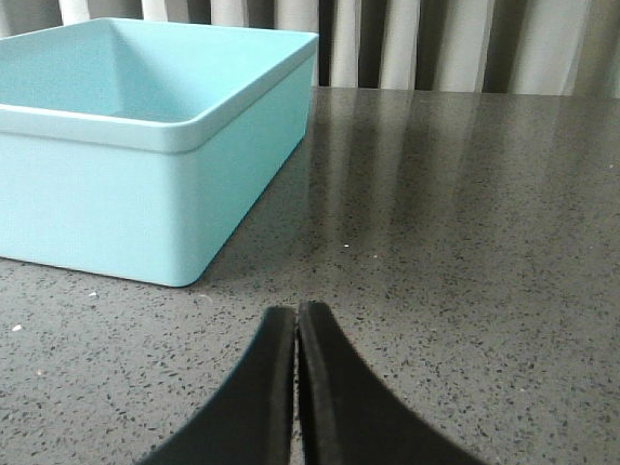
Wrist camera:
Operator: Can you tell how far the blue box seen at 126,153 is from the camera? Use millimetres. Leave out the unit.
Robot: 265
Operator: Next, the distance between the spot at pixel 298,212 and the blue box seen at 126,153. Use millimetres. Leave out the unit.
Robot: 161
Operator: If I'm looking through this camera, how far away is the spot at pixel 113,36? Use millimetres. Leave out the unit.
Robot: 558
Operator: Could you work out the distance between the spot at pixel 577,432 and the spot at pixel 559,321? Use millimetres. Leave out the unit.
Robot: 76
